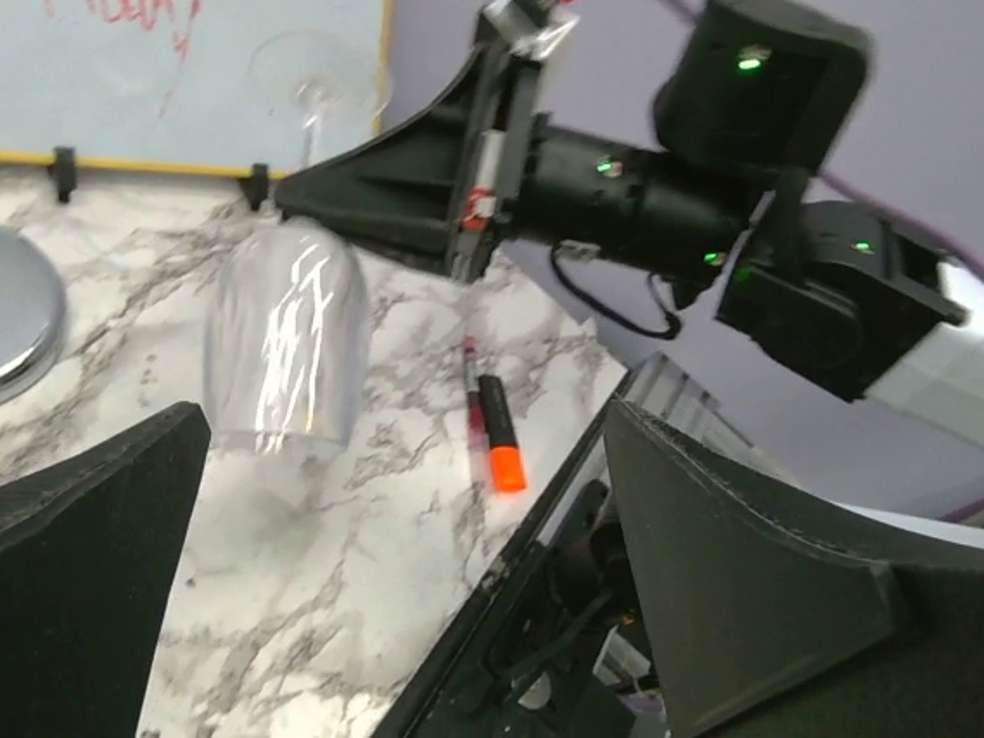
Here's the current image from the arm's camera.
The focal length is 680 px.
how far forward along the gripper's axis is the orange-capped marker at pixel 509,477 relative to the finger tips 17.4 cm in the pointing direction.
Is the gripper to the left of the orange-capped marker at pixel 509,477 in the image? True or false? True.
